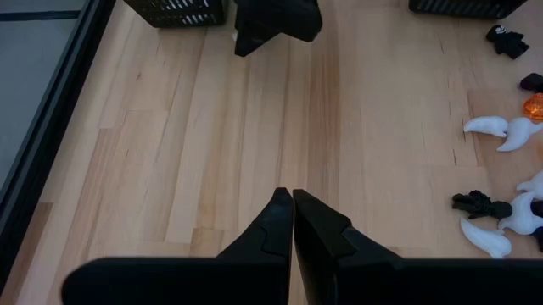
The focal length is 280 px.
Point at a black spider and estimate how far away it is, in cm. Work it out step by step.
Position in the image: (473, 202)
Opposite edges: (482, 193), (482, 216)
Size in pixels = 216 - 193 = 23 px
Actual size ≈ 1.7 cm
Distance = focal length × actual size / size in pixels = 280 × 1.7 / 23 = 20.7 cm
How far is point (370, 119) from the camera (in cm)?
24.3
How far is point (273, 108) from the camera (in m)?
0.26
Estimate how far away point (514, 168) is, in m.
0.21
